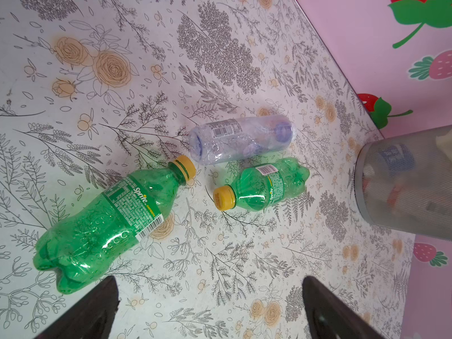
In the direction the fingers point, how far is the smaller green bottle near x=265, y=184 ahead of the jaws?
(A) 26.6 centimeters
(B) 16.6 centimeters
(B) 16.6 centimeters
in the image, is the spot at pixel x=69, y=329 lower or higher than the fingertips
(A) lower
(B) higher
(A) lower
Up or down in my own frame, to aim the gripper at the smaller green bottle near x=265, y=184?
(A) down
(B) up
(A) down
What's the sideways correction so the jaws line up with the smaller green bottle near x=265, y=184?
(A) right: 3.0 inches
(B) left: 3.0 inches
(A) right: 3.0 inches
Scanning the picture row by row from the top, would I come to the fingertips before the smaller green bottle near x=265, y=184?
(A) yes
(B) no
(B) no
